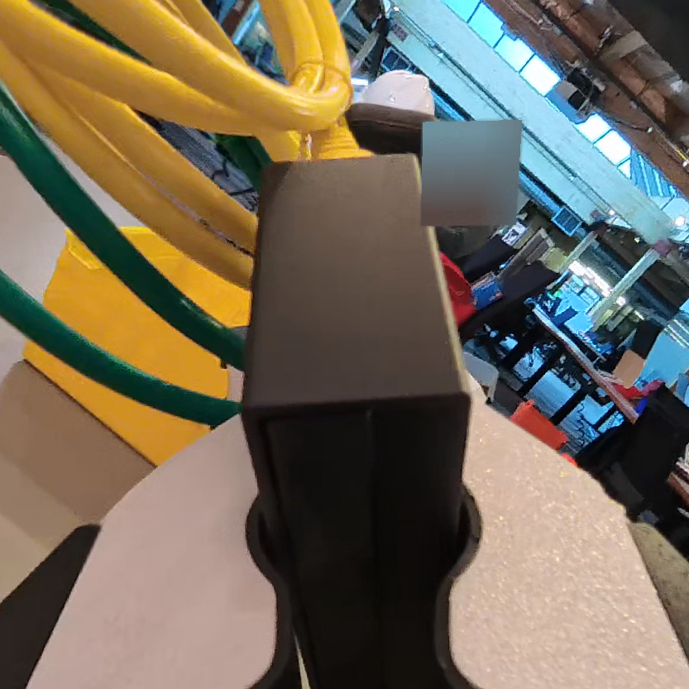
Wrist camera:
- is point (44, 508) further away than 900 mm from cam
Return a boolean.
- False
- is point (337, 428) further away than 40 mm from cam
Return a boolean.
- True
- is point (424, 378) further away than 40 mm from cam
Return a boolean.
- True
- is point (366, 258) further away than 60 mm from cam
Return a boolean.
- True
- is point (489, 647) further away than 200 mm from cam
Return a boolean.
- False
